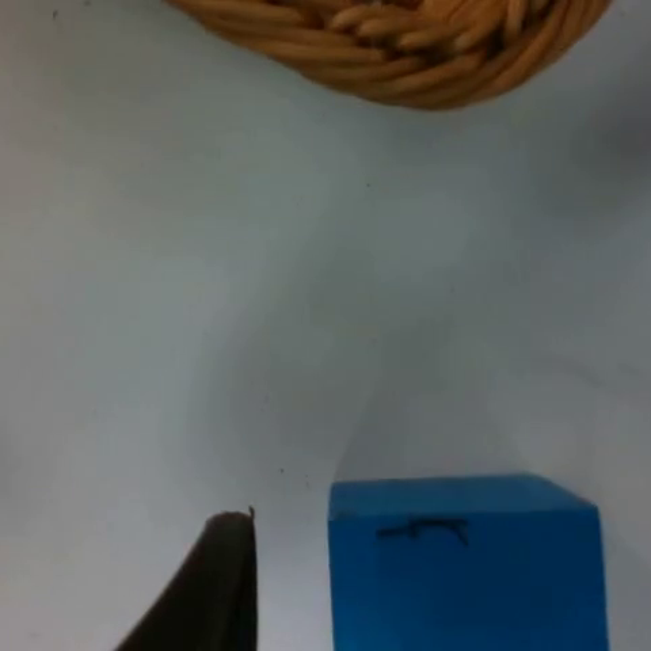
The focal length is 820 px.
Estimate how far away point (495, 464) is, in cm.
19.9
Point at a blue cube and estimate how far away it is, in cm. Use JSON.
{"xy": [464, 563], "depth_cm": 15.0}
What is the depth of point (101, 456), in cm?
20.5
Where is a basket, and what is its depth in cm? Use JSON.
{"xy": [431, 54], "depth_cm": 14.2}
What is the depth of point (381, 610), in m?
0.15
